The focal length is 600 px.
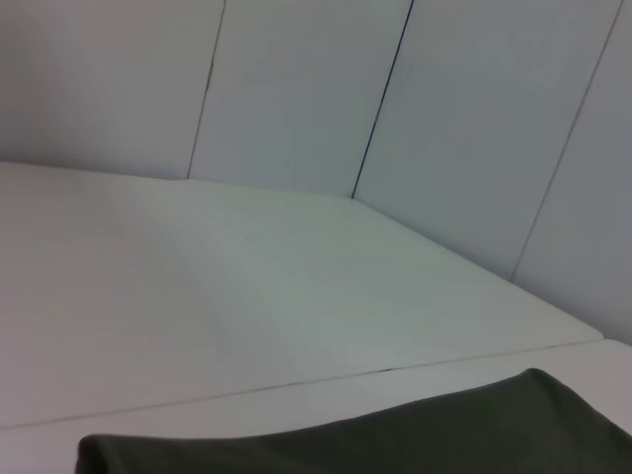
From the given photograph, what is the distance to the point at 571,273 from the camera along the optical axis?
957 mm

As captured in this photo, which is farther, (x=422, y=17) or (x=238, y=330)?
(x=422, y=17)

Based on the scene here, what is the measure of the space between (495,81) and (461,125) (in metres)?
0.10

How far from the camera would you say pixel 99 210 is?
30.08 inches

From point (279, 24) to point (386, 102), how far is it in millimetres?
299

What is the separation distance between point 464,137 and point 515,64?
148mm

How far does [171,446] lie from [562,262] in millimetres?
789

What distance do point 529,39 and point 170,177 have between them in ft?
2.10

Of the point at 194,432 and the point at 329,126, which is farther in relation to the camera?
the point at 329,126

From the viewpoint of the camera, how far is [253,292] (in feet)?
2.13

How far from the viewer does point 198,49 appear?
96.0 cm

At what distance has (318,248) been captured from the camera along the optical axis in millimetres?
874

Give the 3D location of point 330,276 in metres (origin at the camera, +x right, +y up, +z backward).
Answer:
(0.026, -0.046, -0.770)

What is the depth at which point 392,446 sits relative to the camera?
17.04 inches

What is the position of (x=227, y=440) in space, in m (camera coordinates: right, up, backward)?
(-0.053, -0.129, -0.392)

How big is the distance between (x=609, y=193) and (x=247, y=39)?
62.1cm

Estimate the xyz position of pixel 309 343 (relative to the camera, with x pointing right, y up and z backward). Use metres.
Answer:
(0.000, -0.097, -0.571)

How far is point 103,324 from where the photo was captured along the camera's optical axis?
49.8 cm

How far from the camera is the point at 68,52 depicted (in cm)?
84.7

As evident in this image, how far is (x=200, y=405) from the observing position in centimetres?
42.8

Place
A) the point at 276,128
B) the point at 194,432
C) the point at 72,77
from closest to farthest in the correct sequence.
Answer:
the point at 194,432 < the point at 72,77 < the point at 276,128

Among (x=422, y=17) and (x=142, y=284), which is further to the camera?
(x=422, y=17)

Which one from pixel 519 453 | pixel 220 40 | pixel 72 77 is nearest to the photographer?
pixel 519 453
